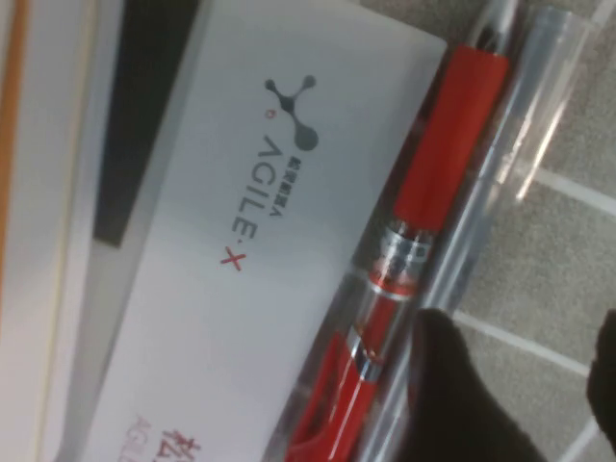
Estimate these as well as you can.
- What is the distance between the camera and the white Agile-X card at column 261, row 241 (centimetres)? A rough figure will do.
= 15
- Tell me the distance between the camera and point column 302, row 224. (Unit: centimetres) A rough figure will do.
= 15
- How much distance separates the camera from the grey pen at column 500, row 164 (centimetres)? A rough figure will do.
= 13
- Taking point column 492, row 149 as the closer one, how much farther is point column 273, row 334 (centimetres)? A rough figure will do.
= 3
- Can you tell how far the red pen at column 439, row 164 is from the camera (centimetres)? A rough figure will do.
= 13
- Work out how far point column 509, row 166 is from the camera's viewpoint. (Unit: centimetres) A rough figure will do.
= 13
- For this image, is the camera closer to point column 48, row 186 or not, when compared with point column 201, row 220? True or false?
= True.
